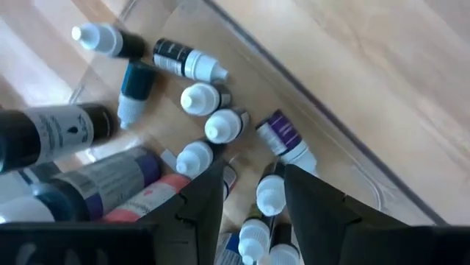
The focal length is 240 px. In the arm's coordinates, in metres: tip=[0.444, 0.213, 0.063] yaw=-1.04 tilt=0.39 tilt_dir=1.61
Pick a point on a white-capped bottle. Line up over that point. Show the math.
White-capped bottle: pixel (271, 193)
Going straight down, the gripper lands at: (273, 158)
Offset right in the image ≈ 0.002 m
Offset up in the image ≈ -0.014 m
Image right, in the arm's axes = (cos(yaw), sin(yaw)) = (cos(-1.04), sin(-1.04)) = (0.506, -0.862)
Image up, in the arm's axes = (-sin(yaw), cos(yaw)) = (0.862, 0.506)
Move = offset right * image right + offset up * image up = 0.002 * (0.506, -0.862) + (-0.014) * (0.862, 0.506) = (-0.011, -0.009) m
New position = tip + move = (0.444, 0.213) + (-0.011, -0.009) = (0.433, 0.204) m
Distance to move = sqrt((-0.011)^2 + (-0.009)^2) = 0.014 m
Lined up already (within 0.02 m)? 0.014 < 0.02, so yes
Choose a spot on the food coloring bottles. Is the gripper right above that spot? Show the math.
Food coloring bottles: pixel (208, 99)
Going straight down, the gripper lands at: (273, 158)
Offset right in the image ≈ -0.033 m
Offset up in the image ≈ 0.035 m
Image right, in the arm's axes = (cos(yaw), sin(yaw)) = (cos(-1.04), sin(-1.04)) = (0.506, -0.862)
Image up, in the arm's axes = (-sin(yaw), cos(yaw)) = (0.862, 0.506)
Move = offset right * image right + offset up * image up = -0.033 * (0.506, -0.862) + 0.035 * (0.862, 0.506) = (0.013, 0.046) m
New position = tip + move = (0.444, 0.213) + (0.013, 0.046) = (0.457, 0.259) m
Distance to move = sqrt(0.013^2 + 0.046^2) = 0.048 m
Lined up (within 0.02 m)? 0.048 >= 0.02, so no
